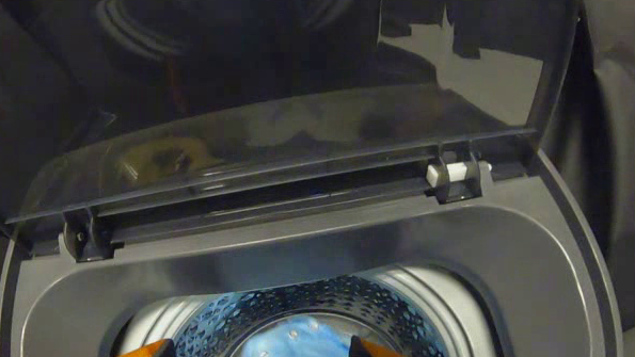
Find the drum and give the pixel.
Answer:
(354,304)

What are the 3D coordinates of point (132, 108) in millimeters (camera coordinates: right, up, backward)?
(-106, 50, -181)

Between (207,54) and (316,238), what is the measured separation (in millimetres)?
139

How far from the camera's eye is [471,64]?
0.20 m

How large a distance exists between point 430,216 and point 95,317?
260 millimetres

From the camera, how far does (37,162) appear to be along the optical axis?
18.7 cm

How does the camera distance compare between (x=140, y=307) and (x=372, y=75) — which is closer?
(x=372, y=75)

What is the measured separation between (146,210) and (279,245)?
102 millimetres

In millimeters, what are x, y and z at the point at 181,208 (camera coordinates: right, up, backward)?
(-93, -23, -228)

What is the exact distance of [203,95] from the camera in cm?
18.9

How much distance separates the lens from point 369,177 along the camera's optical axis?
0.24 meters

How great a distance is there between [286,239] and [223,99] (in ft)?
0.34

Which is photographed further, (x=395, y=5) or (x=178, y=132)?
(x=178, y=132)

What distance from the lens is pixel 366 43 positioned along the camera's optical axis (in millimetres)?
182

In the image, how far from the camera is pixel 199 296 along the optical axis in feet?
0.82

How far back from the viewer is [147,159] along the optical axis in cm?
21.1

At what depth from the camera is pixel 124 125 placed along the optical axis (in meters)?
0.19
